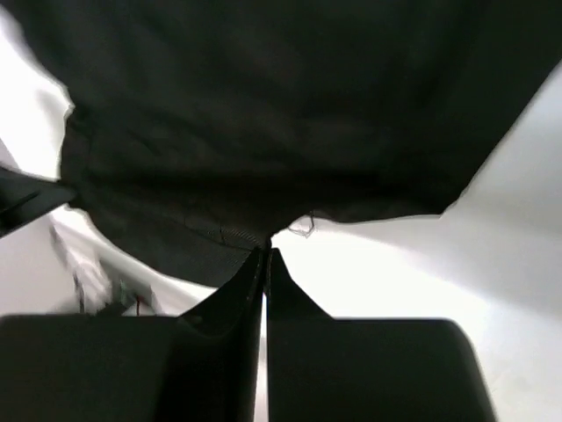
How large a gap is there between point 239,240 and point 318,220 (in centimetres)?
10.0

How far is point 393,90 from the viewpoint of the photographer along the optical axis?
17.8 cm

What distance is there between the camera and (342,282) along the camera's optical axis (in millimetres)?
289

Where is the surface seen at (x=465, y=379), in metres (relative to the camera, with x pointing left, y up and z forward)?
(-0.016, -0.014, 0.030)

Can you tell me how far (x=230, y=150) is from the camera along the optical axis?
0.276 m

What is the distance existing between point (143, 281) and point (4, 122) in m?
0.367

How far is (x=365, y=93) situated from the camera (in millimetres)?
188

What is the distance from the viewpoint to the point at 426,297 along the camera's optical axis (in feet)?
0.796

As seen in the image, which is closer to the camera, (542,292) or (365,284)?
(542,292)

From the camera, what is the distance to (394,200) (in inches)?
8.19

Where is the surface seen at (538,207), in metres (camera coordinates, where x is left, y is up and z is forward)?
(-0.125, 0.004, 0.165)

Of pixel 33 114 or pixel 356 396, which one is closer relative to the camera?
pixel 356 396

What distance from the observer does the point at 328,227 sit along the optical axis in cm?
26.0

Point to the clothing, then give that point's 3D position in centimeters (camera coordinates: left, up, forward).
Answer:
(263,114), at (1.2, 7.0, 23.6)

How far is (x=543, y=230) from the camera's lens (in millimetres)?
170

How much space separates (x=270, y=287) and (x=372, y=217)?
0.461 feet

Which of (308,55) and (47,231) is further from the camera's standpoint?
(47,231)

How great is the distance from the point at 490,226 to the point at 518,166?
3.8 centimetres
